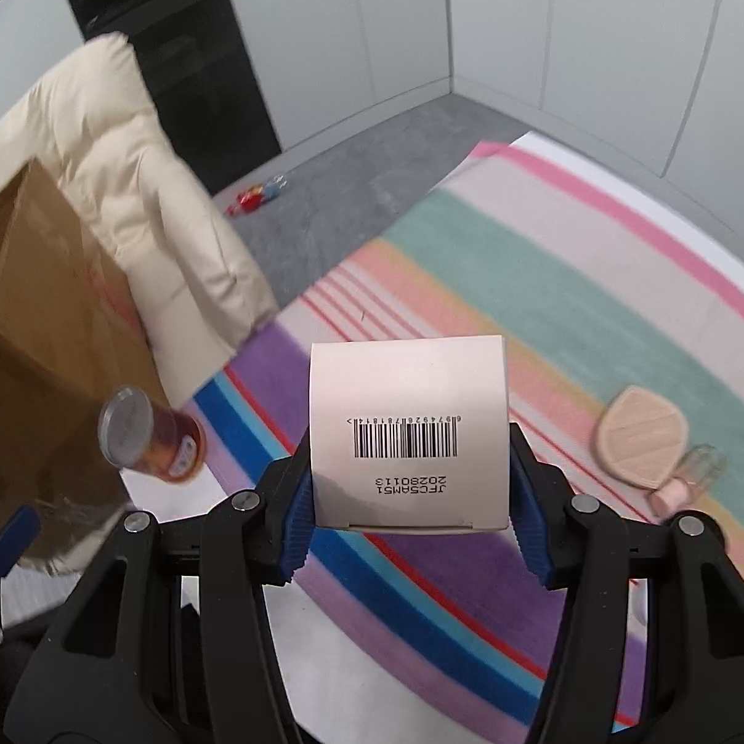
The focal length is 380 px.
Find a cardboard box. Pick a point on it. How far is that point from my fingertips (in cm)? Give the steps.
Where the fingertips would meet: at (414, 435), depth ~ 12.9 cm
Cardboard box: at (407, 420), depth ~ 9.0 cm
Ahead = object depth - fingertip depth = 9.0 - 12.9 = -3.9 cm
Right of the fingertips ~ -0.2 cm
Down from the fingertips ~ -1.5 cm
Straight-line distance = sqrt(ahead**2 + right**2 + down**2) = sqrt((-3.9)**2 + (-0.2)**2 + (-1.5)**2) = 4.2 cm
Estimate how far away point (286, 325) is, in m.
0.277
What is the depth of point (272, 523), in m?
0.071
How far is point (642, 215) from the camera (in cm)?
31.2
